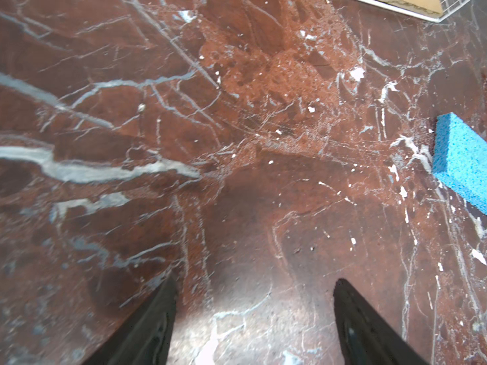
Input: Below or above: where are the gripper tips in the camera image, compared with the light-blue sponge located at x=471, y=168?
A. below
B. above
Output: A.
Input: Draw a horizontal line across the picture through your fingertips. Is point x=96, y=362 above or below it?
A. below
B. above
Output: A.
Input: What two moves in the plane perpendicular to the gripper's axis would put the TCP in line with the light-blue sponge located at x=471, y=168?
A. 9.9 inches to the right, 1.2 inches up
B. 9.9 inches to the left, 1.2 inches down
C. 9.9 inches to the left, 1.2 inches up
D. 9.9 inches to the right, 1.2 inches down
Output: D.
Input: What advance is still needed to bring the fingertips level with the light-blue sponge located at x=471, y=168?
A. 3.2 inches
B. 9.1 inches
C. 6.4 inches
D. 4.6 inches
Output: C.
